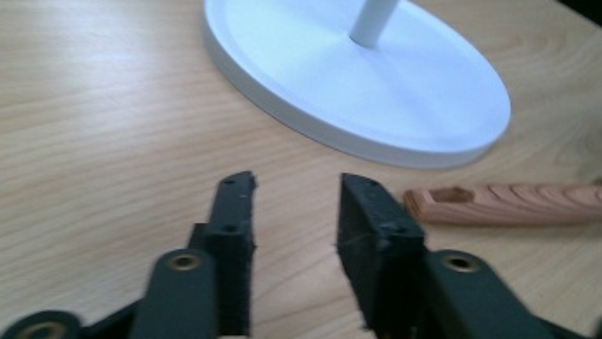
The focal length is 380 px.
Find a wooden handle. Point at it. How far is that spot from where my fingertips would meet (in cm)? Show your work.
Where the fingertips would meet: at (293, 205), depth ≈ 11.2 cm
Wooden handle: at (497, 204), depth ≈ 16.8 cm
Ahead = object depth − fingertip depth = 16.8 − 11.2 = 5.6 cm
Right of the fingertips ≈ 9.7 cm
Down from the fingertips ≈ 0.1 cm
Straight-line distance = √(ahead² + right² + down²) = √(5.6² + 9.7² + 0.1²) = 11.2 cm
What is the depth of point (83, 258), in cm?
12.2
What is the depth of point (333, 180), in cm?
17.4
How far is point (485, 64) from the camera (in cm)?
27.5
